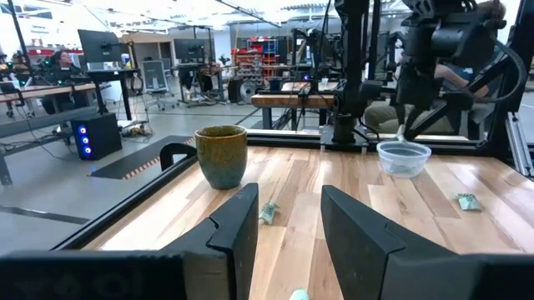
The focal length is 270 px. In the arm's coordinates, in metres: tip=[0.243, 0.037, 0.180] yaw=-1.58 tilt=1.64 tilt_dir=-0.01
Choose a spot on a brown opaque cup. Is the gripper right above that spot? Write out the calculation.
Brown opaque cup: at (221, 140)
Spot straight below the gripper: below the picture
Error right in the picture: about -0.103 m
Error up in the picture: about 0.383 m
Picture right, in the arm's axes = (cos(yaw), sin(yaw)) = (cos(-1.58), sin(-1.58)) = (-0.009, -1.000)
Picture up, in the arm's axes = (-sin(yaw), cos(yaw)) = (1.000, -0.009)
Move = error right * picture right + error up * picture up = -0.103 * (-0.009, -1.000) + 0.383 * (1.000, -0.009) = (0.384, 0.100) m
Goal = tip + move = (0.243, 0.037) + (0.384, 0.100) = (0.627, 0.137) m
Distance to move = sqrt(0.384^2 + 0.100^2) = 0.397 m
Lined up (within 0.02 m)? 0.397 >= 0.02, so no
